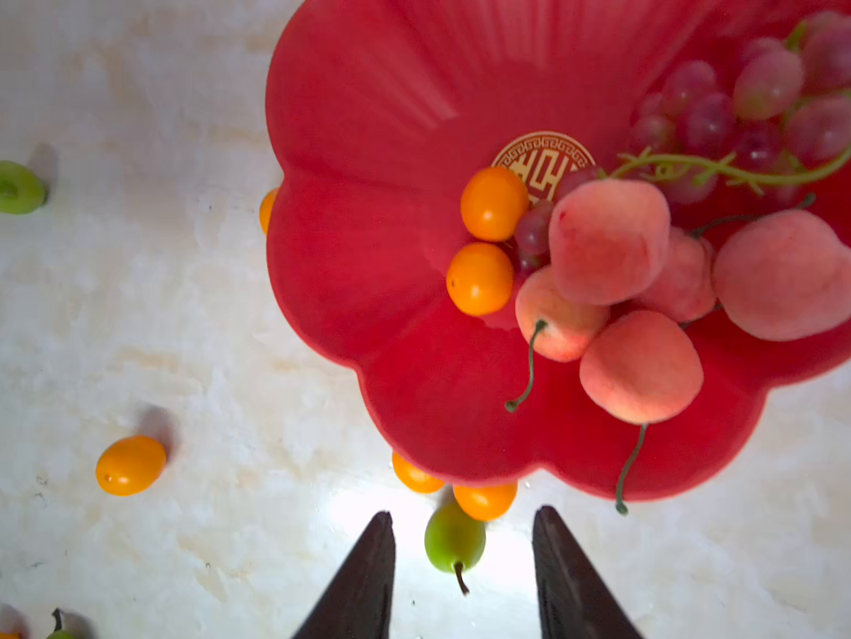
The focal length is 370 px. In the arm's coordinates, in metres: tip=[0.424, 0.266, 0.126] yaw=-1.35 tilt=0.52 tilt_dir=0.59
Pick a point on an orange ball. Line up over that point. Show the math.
Orange ball: pixel (494, 204)
Where the gripper would land: (490, 445)
Offset right in the image ~ 0.000 m
Offset up in the image ~ 0.100 m
Image right, in the arm's axes = (cos(yaw), sin(yaw)) = (cos(-1.35), sin(-1.35)) = (0.219, -0.976)
Image up, in the arm's axes = (-sin(yaw), cos(yaw)) = (0.976, 0.219)
Move = offset right * image right + offset up * image up = 0.000 * (0.219, -0.976) + 0.100 * (0.976, 0.219) = (0.098, 0.022) m
Goal = tip + move = (0.424, 0.266) + (0.098, 0.022) = (0.522, 0.288) m
Length of the move = sqrt(0.098**2 + 0.022**2) = 0.100 m
Lined up before moving (within 0.02 m)? 0.100 >= 0.02, so no
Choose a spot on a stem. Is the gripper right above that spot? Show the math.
Stem: pixel (512, 405)
Where the gripper would land: (490, 445)
Offset right in the image ~ 0.009 m
Offset up in the image ~ 0.016 m
Image right, in the arm's axes = (cos(yaw), sin(yaw)) = (cos(-1.35), sin(-1.35)) = (0.219, -0.976)
Image up, in the arm's axes = (-sin(yaw), cos(yaw)) = (0.976, 0.219)
Move = offset right * image right + offset up * image up = 0.009 * (0.219, -0.976) + 0.016 * (0.976, 0.219) = (0.018, -0.005) m
Goal = tip + move = (0.424, 0.266) + (0.018, -0.005) = (0.442, 0.261) m
Length of the move = sqrt(0.018**2 + (-0.005)**2) = 0.019 m
Lined up (within 0.02 m)? 0.019 < 0.02, so yes
